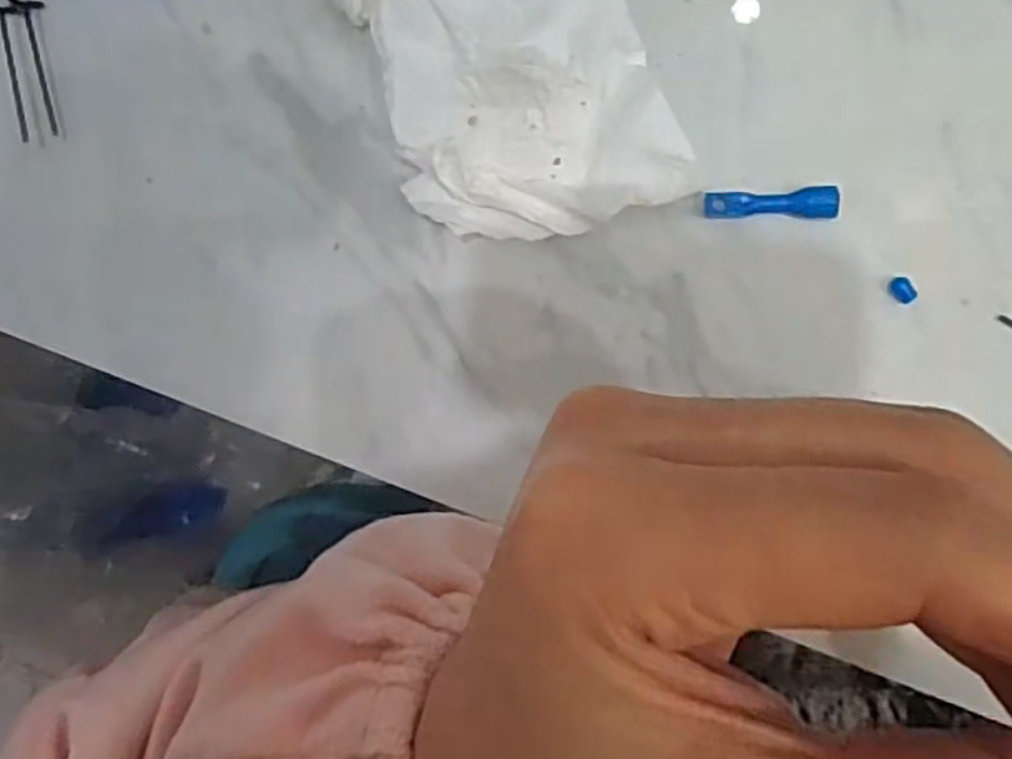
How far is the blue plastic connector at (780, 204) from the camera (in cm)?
24.8
